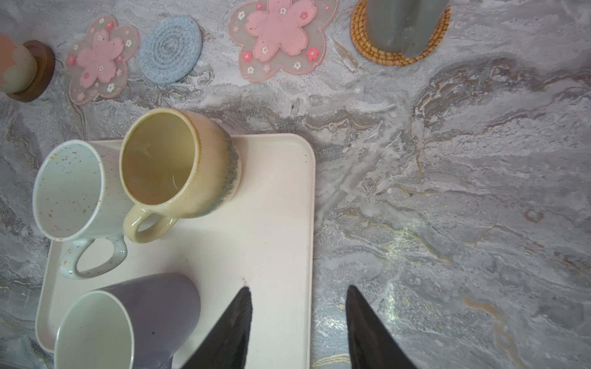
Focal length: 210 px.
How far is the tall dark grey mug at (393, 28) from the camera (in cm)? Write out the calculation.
Real size ≈ 6.7 cm
Edges: (366, 28), (434, 28)
Size in the image = 434 − 366 = 68 px
Distance = focal length × real size / size in the image = 210 × 6.7 / 68 = 20.7 cm
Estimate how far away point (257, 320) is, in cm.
23.0
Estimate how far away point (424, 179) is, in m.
0.217
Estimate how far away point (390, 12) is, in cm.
19.4
